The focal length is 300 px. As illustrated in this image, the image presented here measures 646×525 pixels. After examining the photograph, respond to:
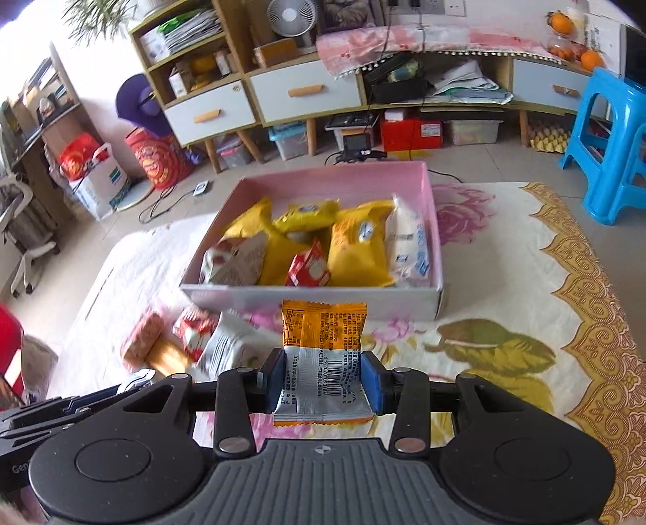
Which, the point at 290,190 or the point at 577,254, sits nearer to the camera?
the point at 577,254

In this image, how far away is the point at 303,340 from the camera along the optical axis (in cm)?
13.9

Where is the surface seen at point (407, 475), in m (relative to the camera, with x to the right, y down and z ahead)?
(0.015, 0.036, 0.047)

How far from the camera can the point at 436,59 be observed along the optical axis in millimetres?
789

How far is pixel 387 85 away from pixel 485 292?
87.7 cm

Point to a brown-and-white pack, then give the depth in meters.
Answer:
(236,263), 0.272 meters

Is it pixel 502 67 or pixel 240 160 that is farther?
pixel 240 160

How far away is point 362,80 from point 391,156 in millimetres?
301

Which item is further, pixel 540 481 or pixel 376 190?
pixel 376 190

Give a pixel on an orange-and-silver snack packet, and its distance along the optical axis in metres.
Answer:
(325, 355), 0.136 metres

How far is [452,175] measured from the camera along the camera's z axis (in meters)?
0.89

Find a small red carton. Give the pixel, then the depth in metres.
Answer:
[309, 271], 0.248 metres

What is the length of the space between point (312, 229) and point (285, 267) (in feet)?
0.17

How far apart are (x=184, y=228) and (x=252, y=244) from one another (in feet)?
0.75

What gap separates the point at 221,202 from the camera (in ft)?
3.55

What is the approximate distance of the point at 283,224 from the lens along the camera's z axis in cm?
30.5

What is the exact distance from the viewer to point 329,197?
39.0cm

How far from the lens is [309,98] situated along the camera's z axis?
906mm

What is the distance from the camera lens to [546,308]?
227 mm

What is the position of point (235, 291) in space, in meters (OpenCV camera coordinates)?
(-0.081, 0.005, 0.265)

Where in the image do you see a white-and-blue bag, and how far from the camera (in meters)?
[408, 242], 0.277 meters
